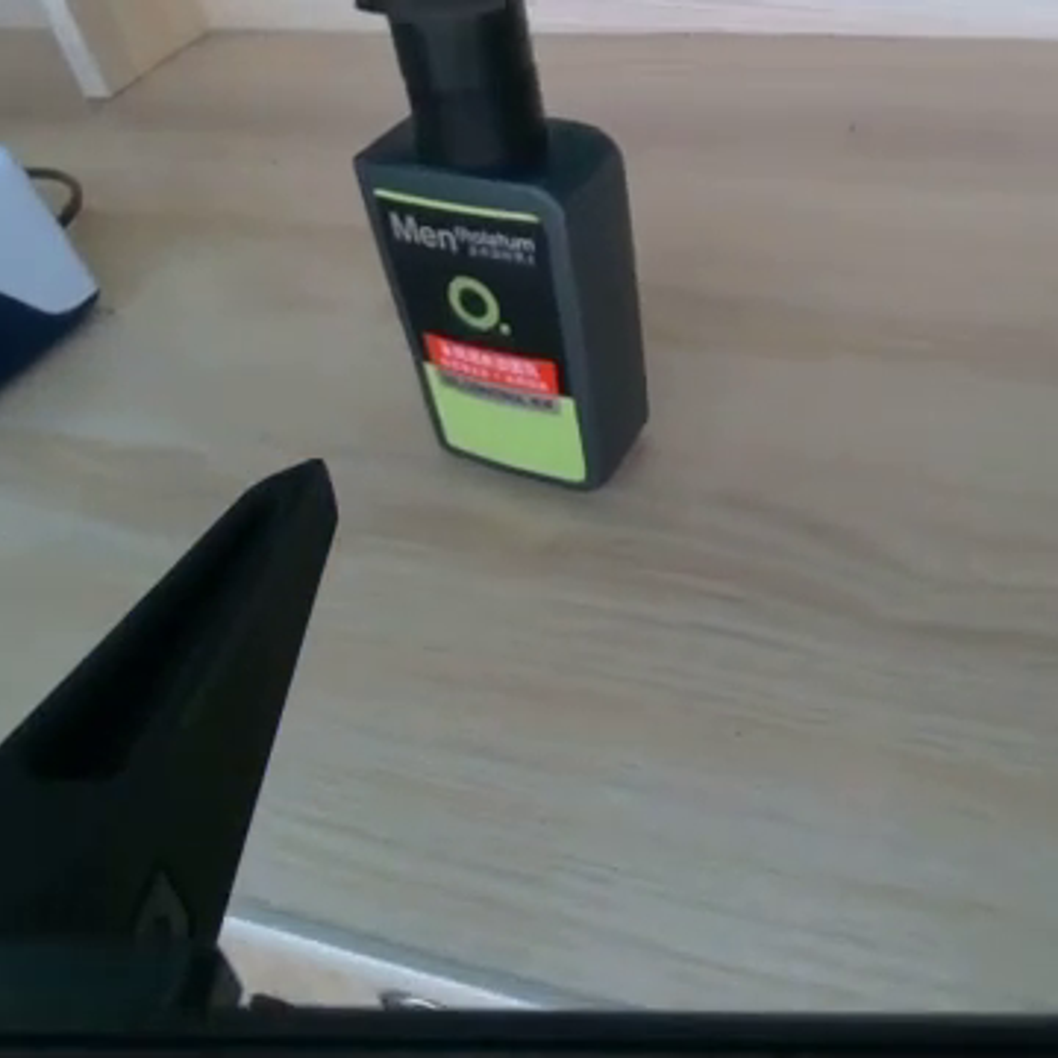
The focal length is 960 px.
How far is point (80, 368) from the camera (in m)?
0.376
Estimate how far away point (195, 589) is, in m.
0.094
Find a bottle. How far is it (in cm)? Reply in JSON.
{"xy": [492, 180], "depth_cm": 23.8}
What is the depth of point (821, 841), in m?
0.217
